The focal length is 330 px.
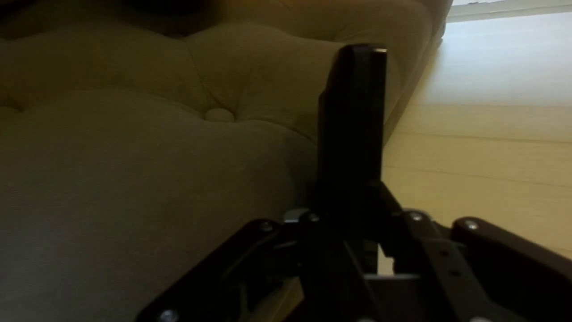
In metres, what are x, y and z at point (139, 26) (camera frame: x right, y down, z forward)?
(-0.139, -0.128, 0.307)

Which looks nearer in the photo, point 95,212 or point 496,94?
point 95,212

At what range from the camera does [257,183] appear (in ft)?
0.556

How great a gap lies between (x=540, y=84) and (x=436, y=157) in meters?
0.229

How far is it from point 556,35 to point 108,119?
2.447 feet

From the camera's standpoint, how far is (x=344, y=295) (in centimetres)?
7.9

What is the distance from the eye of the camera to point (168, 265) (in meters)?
0.130

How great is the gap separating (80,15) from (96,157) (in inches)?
8.58

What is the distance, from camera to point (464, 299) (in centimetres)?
7.7

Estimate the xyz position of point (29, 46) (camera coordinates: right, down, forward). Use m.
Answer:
(-0.196, -0.088, 0.249)

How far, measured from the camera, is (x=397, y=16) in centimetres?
36.6

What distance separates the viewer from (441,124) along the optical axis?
1.508 feet

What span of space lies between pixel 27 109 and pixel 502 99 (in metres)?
0.547

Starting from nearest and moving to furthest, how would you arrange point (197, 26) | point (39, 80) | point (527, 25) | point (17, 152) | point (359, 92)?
point (359, 92)
point (17, 152)
point (39, 80)
point (197, 26)
point (527, 25)

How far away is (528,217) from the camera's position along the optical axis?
0.312m

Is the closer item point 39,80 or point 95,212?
point 95,212

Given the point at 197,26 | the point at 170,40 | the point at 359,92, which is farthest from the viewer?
the point at 197,26

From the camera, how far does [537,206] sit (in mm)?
320

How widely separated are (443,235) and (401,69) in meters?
0.252

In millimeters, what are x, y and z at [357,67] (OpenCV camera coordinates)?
(28, -38, 130)

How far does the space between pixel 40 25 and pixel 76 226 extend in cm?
26.1

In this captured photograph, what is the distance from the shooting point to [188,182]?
156 mm

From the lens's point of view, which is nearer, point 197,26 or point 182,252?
point 182,252
